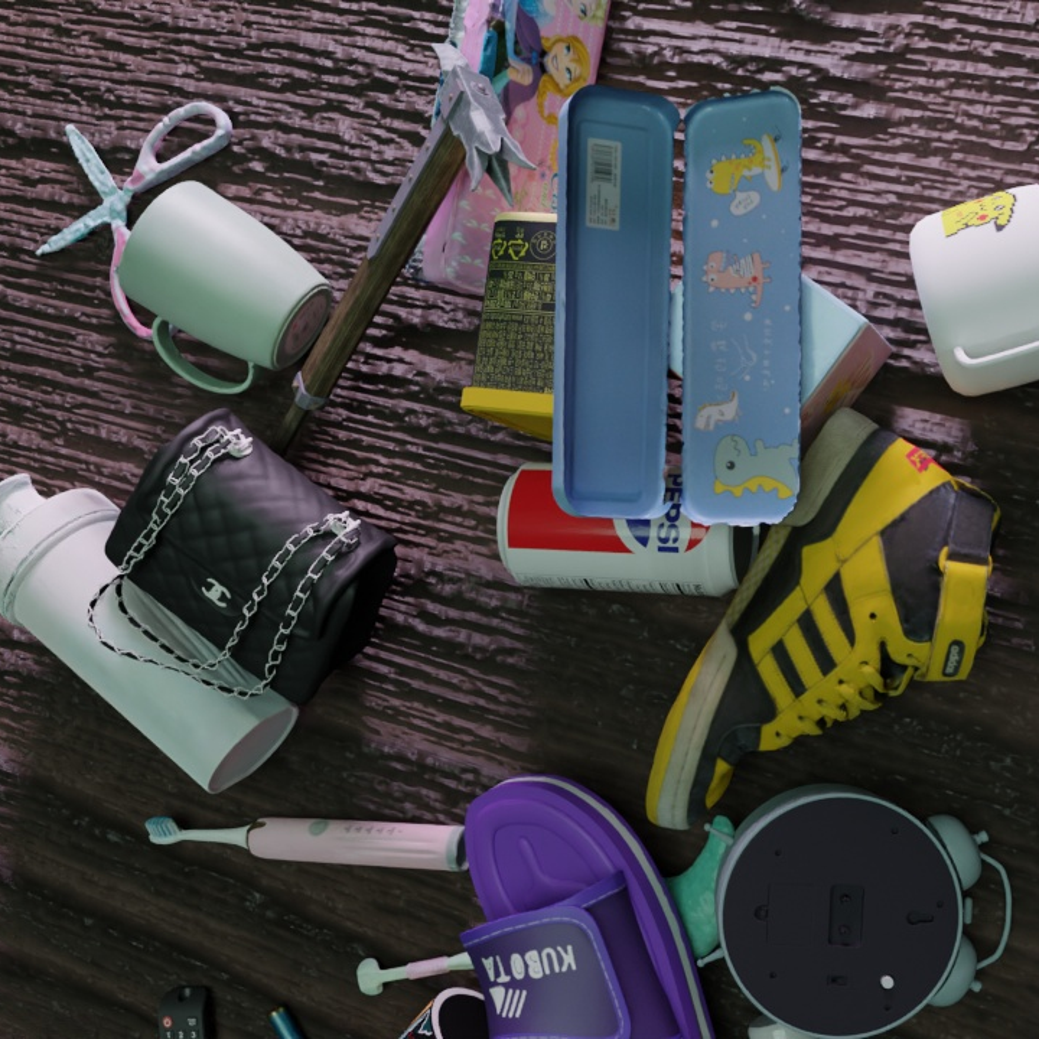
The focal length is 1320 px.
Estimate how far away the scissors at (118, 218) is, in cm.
86.9
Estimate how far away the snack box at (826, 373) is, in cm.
69.1
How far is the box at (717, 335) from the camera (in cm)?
63.7
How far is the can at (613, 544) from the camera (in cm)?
72.5
